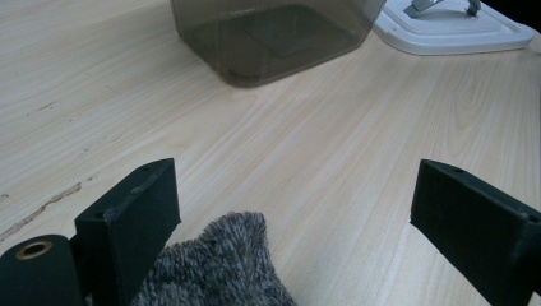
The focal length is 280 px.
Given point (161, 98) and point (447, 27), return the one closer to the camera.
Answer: Weighing point (161, 98) against point (447, 27) for camera distance, the nearer is point (161, 98).
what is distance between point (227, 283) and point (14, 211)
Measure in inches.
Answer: Point (227, 283) and point (14, 211) sit about 5.3 inches from each other.
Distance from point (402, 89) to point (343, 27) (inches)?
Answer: The 3D distance between point (343, 27) and point (402, 89) comes to 3.4 inches.
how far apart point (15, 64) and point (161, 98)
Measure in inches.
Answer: Point (15, 64) and point (161, 98) are 5.1 inches apart.
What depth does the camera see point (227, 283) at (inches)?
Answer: From the viewpoint of this photo, point (227, 283) is 4.6 inches away.
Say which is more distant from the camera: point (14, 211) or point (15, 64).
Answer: Between point (14, 211) and point (15, 64), the greater distance from the camera belongs to point (15, 64).
